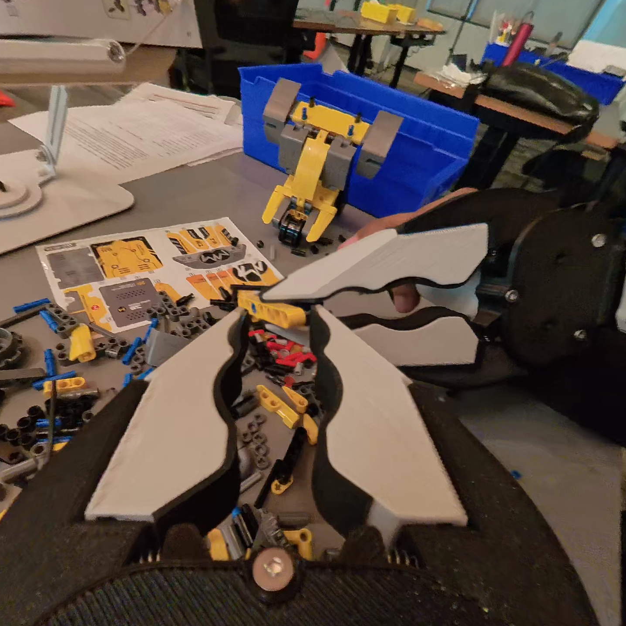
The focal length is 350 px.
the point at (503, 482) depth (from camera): 70 millimetres
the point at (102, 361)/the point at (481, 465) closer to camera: the point at (481, 465)
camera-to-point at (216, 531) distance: 168 millimetres
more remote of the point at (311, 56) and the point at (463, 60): the point at (311, 56)
